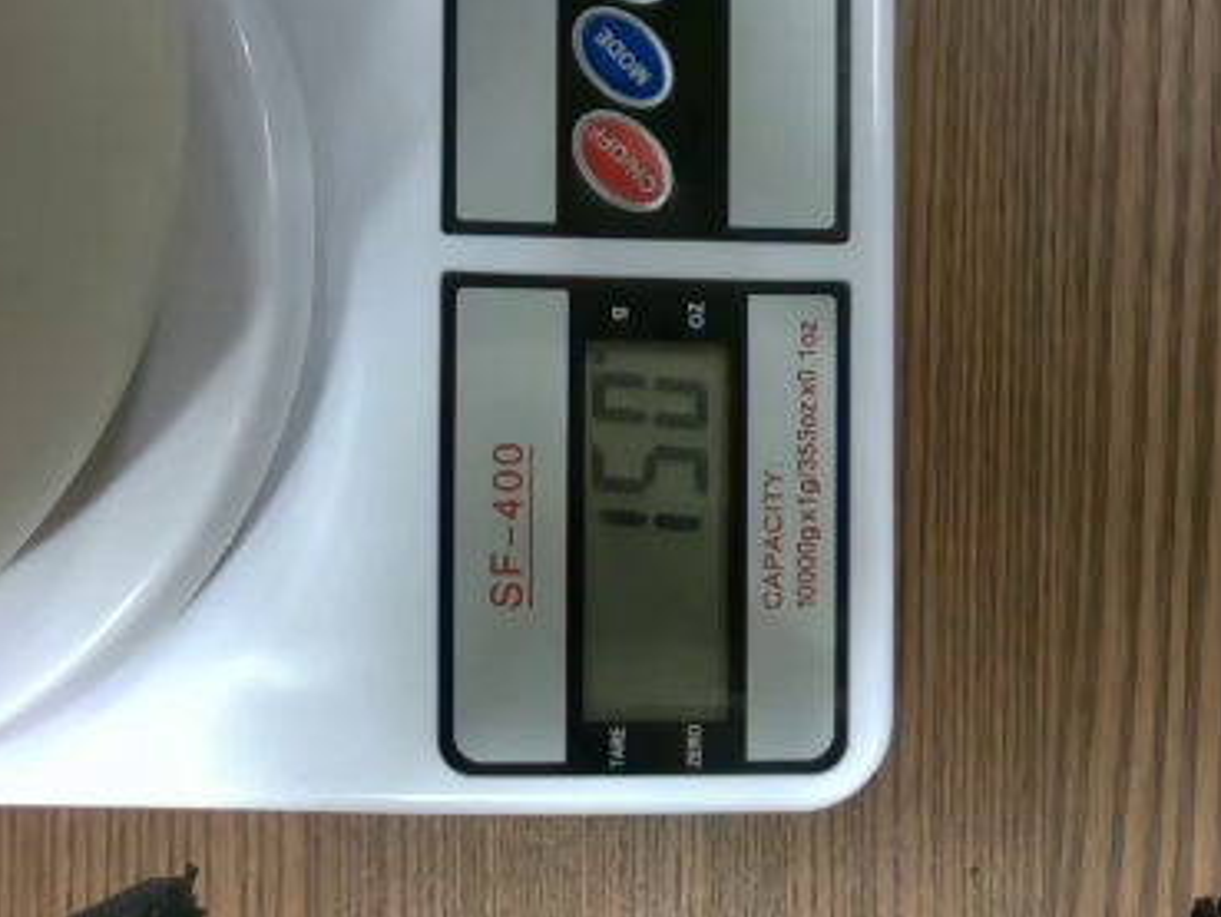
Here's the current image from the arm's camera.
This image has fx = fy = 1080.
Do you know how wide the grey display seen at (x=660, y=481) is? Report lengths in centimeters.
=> 1.9 centimetres
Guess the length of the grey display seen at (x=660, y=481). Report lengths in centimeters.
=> 5.1 centimetres
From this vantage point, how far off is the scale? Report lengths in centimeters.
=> 14.5 centimetres
